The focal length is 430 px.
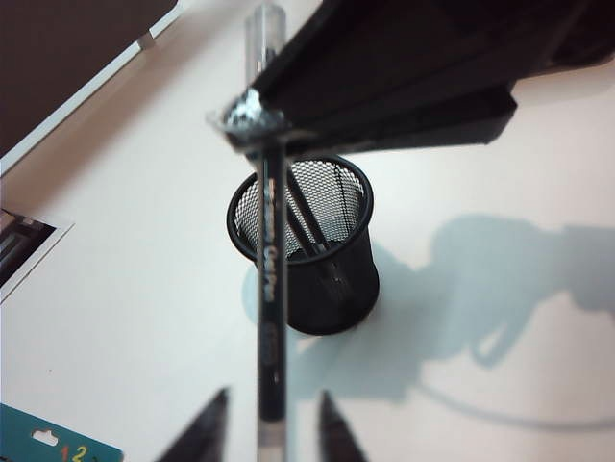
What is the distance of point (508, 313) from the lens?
30.0 cm

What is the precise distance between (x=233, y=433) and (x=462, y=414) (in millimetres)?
146

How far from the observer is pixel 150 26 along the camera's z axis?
2.096 feet

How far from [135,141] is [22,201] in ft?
0.444

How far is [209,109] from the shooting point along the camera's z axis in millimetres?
523

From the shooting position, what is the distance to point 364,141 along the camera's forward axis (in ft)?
0.449

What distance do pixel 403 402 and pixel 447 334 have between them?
5.6 centimetres

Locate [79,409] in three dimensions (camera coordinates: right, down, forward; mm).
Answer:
(-170, 127, 315)

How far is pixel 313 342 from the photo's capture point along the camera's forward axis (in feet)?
1.030

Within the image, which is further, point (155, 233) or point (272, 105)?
point (155, 233)

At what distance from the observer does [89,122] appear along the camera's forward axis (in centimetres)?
55.2

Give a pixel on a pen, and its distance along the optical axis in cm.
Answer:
(270, 317), 12.0 cm

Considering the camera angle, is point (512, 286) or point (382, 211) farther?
point (382, 211)

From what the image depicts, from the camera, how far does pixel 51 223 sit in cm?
44.7

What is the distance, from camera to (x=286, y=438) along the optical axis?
0.277 meters

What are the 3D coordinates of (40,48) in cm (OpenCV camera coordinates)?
(-31.8, -21.2, 50.5)

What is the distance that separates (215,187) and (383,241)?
182mm
